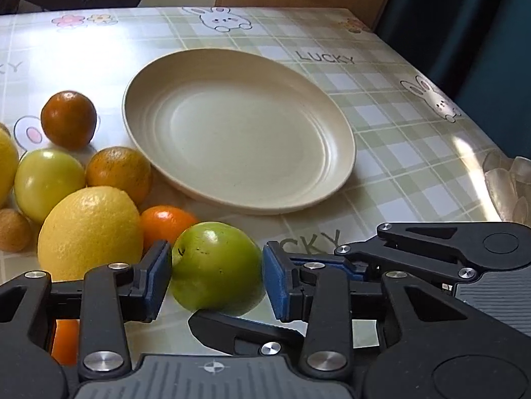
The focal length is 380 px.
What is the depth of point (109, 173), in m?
0.225
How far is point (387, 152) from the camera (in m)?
0.352
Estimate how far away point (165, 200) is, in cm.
25.9
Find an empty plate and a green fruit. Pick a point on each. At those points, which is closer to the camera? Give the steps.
Empty plate: pixel (334, 171), depth ≈ 29.1 cm
Green fruit: pixel (218, 268), depth ≈ 14.1 cm
Comparison: 14.1 < 29.1
Answer: green fruit
